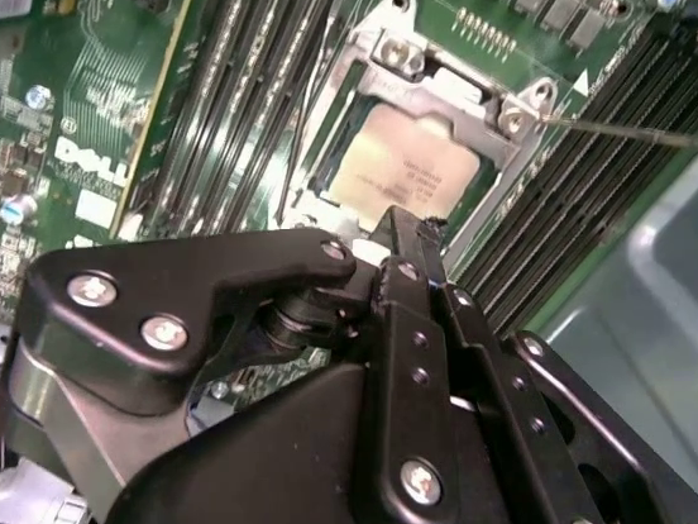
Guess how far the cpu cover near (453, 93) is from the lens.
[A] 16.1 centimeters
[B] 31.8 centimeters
A
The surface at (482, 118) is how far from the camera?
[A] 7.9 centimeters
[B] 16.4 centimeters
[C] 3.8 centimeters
B
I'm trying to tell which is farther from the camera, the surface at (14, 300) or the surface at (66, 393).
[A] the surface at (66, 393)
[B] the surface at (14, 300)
B
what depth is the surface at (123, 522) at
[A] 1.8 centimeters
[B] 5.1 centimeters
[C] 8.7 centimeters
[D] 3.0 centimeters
B
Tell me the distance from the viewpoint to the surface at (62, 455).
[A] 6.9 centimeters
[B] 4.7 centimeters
A
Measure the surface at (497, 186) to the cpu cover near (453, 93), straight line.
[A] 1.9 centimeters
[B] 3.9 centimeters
B
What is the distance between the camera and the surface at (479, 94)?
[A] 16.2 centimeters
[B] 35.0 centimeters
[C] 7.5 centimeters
A
